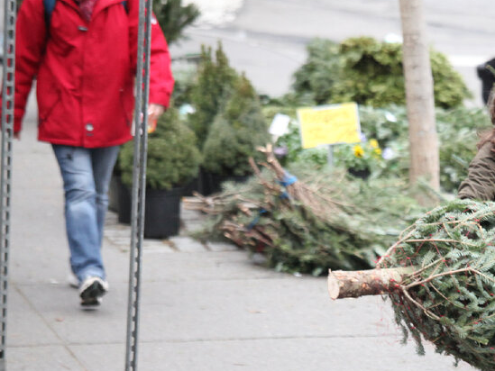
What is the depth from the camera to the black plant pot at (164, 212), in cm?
1745.3
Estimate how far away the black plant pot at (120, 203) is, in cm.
1803.1
